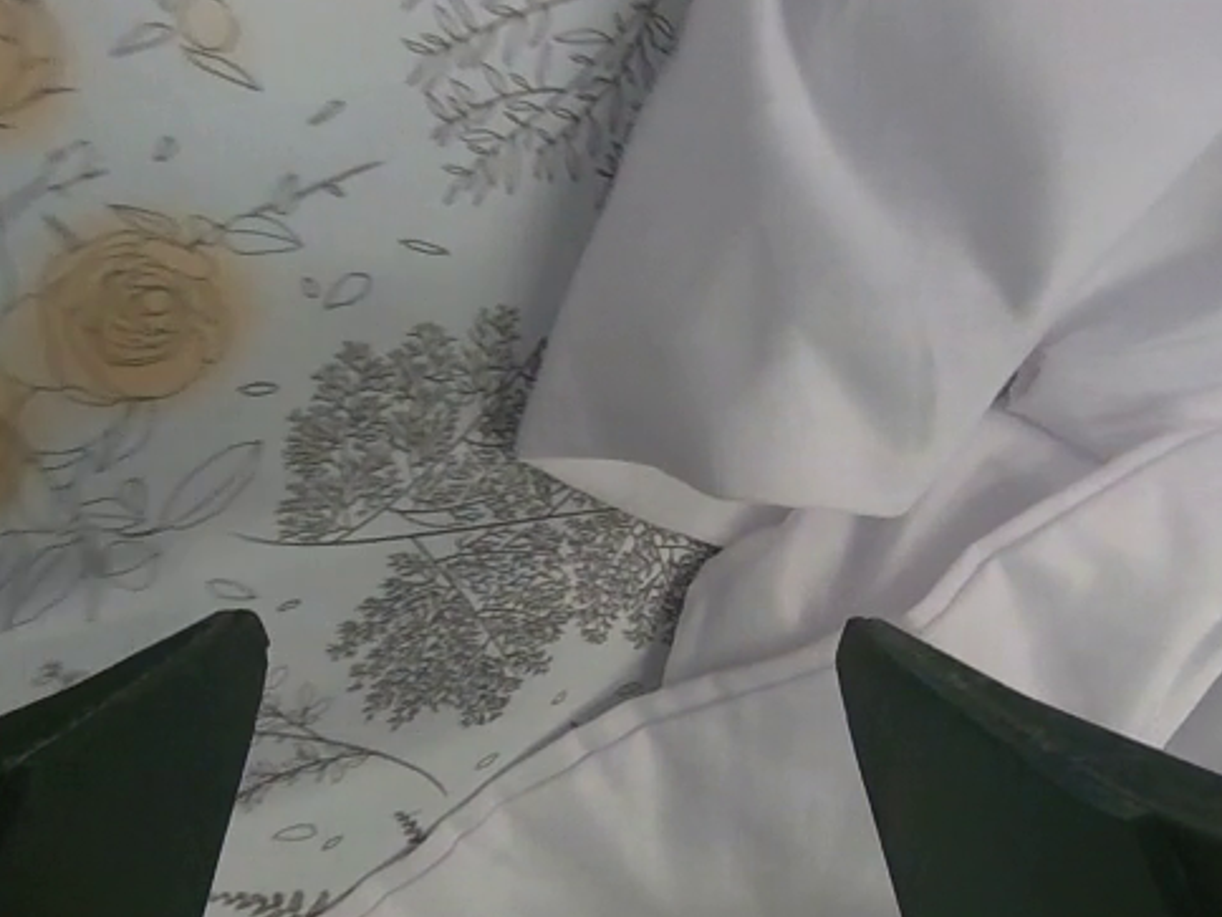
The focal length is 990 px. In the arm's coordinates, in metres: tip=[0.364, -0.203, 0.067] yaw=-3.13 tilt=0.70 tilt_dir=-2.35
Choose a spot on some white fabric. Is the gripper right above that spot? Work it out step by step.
White fabric: at (1074, 521)
Going straight down, the gripper lands at: (415, 520)
Error right in the picture ~ 0.123 m
Error up in the picture ~ -0.006 m
Picture right, in the arm's axes = (cos(yaw), sin(yaw)) = (cos(-3.13), sin(-3.13)) = (-1.000, -0.012)
Picture up, in the arm's axes = (-sin(yaw), cos(yaw)) = (0.012, -1.000)
Move = error right * picture right + error up * picture up = 0.123 * (-1.000, -0.012) + (-0.006) * (0.012, -1.000) = (-0.123, 0.005) m
Target = tip + move = (0.364, -0.203) + (-0.123, 0.005) = (0.241, -0.198) m
Length of the move = sqrt((-0.123)**2 + 0.005**2) = 0.123 m
Lined up (within 0.02 m)? 0.123 >= 0.02, so no
